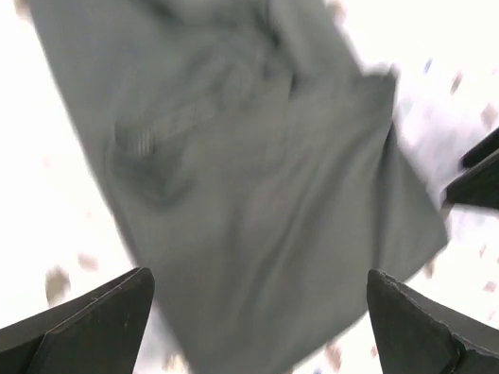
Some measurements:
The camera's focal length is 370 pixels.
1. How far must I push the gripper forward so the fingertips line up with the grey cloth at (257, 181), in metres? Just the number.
0.103
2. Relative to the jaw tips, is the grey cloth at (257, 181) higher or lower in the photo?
Higher
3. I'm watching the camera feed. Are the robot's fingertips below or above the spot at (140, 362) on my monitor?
Above
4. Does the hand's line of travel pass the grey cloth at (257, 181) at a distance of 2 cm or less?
No
